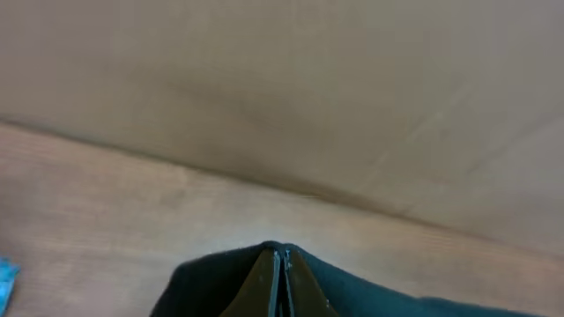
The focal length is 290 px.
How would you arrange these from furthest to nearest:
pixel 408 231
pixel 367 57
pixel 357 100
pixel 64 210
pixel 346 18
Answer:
pixel 408 231 > pixel 64 210 > pixel 357 100 > pixel 367 57 > pixel 346 18

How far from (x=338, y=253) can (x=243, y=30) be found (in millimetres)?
404

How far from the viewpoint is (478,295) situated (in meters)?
0.562

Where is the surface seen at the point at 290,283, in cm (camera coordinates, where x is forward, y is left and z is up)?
(6.8, -0.2, -3.0)

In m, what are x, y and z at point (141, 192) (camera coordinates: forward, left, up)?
(0.475, 0.236, -0.055)

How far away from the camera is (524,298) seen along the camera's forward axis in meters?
0.591

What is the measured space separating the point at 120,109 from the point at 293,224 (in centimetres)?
34.2

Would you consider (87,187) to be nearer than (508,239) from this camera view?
Yes

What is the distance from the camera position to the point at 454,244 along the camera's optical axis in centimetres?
61.8

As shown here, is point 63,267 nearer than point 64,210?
Yes

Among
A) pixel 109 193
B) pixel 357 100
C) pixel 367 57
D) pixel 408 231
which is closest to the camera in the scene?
pixel 367 57

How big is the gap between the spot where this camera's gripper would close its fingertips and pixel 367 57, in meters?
0.278

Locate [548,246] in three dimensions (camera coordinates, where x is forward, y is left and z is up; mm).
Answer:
(627, -587, -194)

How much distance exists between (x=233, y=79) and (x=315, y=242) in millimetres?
322

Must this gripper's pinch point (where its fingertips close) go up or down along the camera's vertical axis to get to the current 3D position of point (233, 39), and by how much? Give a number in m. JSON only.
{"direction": "up", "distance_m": 0.165}

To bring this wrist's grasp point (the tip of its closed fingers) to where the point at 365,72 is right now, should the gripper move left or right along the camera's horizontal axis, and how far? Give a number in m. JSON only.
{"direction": "right", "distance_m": 0.095}

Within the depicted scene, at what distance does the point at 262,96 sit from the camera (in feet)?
1.227

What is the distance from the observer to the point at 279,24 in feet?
0.965

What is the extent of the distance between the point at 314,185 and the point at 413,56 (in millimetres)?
288

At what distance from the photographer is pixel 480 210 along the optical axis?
21.23 inches

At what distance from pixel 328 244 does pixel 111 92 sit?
0.429 m

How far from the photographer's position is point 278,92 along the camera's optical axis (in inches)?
14.39

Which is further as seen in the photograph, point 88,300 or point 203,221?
point 203,221

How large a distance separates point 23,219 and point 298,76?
43.1 cm

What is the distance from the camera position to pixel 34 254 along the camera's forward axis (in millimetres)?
381

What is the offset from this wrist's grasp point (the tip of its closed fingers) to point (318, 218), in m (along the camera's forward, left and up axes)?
(0.455, -0.069, -0.081)

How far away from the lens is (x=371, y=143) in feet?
1.387
